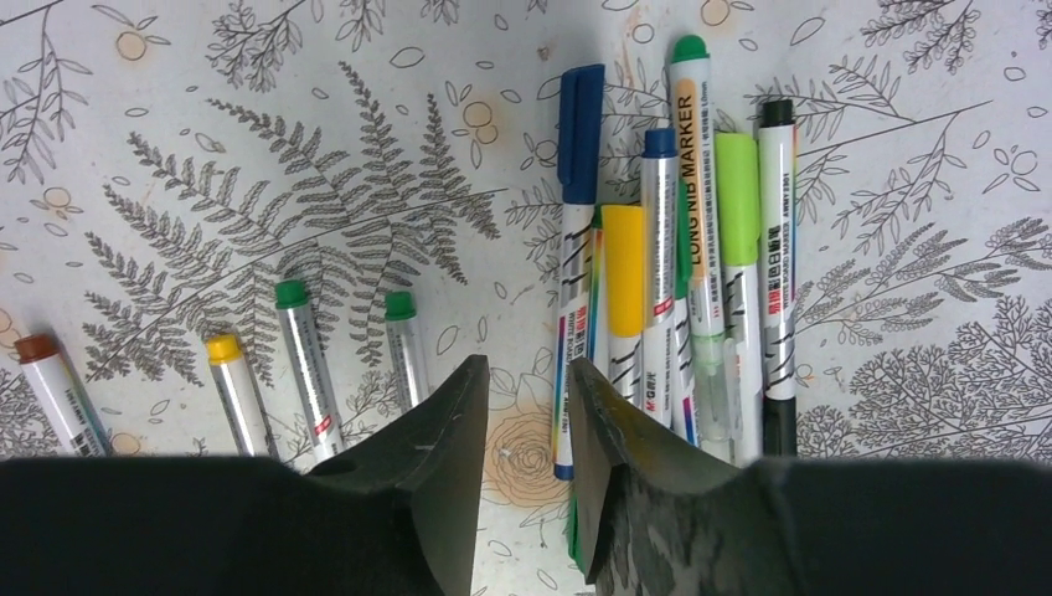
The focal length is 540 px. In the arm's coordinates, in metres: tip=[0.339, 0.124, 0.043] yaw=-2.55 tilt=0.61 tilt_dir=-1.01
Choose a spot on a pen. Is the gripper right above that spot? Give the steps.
Pen: pixel (582, 80)
Where the gripper would land: (527, 326)
Offset right in the image ≈ 0.018 m
Offset up in the image ≈ 0.078 m
Image right, in the arm's axes = (cos(yaw), sin(yaw)) = (cos(-2.55), sin(-2.55)) = (-0.830, -0.558)
Image up, in the arm's axes = (-sin(yaw), cos(yaw)) = (0.558, -0.830)
Move = offset right × image right + offset up × image up = 0.018 × (-0.830, -0.558) + 0.078 × (0.558, -0.830) = (0.029, -0.075) m
Goal = tip + move = (0.339, 0.124) + (0.029, -0.075) = (0.368, 0.049) m
Length of the move = √(0.029² + (-0.075)²) = 0.080 m
Lined up (within 0.02 m)? 0.080 ≥ 0.02, so no
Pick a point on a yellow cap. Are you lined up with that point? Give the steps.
Yellow cap: pixel (623, 216)
Where the gripper would land: (527, 326)
Offset right in the image ≈ 0.029 m
Offset up in the image ≈ 0.040 m
Image right, in the arm's axes = (cos(yaw), sin(yaw)) = (cos(-2.55), sin(-2.55)) = (-0.830, -0.558)
Image up, in the arm's axes = (-sin(yaw), cos(yaw)) = (0.558, -0.830)
Move = offset right × image right + offset up × image up = 0.029 × (-0.830, -0.558) + 0.040 × (0.558, -0.830) = (-0.002, -0.049) m
Goal = tip + move = (0.339, 0.124) + (-0.002, -0.049) = (0.337, 0.075) m
Length of the move = √((-0.002)² + (-0.049)²) = 0.049 m
Lined up (within 0.02 m)? 0.049 ≥ 0.02, so no
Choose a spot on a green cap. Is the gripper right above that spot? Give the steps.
Green cap: pixel (736, 145)
Where the gripper would land: (527, 326)
Offset right in the image ≈ 0.065 m
Offset up in the image ≈ 0.060 m
Image right, in the arm's axes = (cos(yaw), sin(yaw)) = (cos(-2.55), sin(-2.55)) = (-0.830, -0.558)
Image up, in the arm's axes = (-sin(yaw), cos(yaw)) = (0.558, -0.830)
Move = offset right × image right + offset up × image up = 0.065 × (-0.830, -0.558) + 0.060 × (0.558, -0.830) = (-0.020, -0.086) m
Goal = tip + move = (0.339, 0.124) + (-0.020, -0.086) = (0.319, 0.038) m
Length of the move = √((-0.020)² + (-0.086)²) = 0.088 m
Lined up (within 0.02 m)? 0.088 ≥ 0.02, so no
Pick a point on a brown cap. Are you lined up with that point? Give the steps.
Brown cap: pixel (34, 347)
Where the gripper would land: (527, 326)
Offset right in the image ≈ -0.169 m
Offset up in the image ≈ -0.003 m
Image right, in the arm's axes = (cos(yaw), sin(yaw)) = (cos(-2.55), sin(-2.55)) = (-0.830, -0.558)
Image up, in the arm's axes = (-sin(yaw), cos(yaw)) = (0.558, -0.830)
Move = offset right × image right + offset up × image up = -0.169 × (-0.830, -0.558) + (-0.003) × (0.558, -0.830) = (0.139, 0.097) m
Goal = tip + move = (0.339, 0.124) + (0.139, 0.097) = (0.478, 0.221) m
Length of the move = √(0.139² + 0.097²) = 0.169 m
Lined up (within 0.02 m)? 0.169 ≥ 0.02, so no
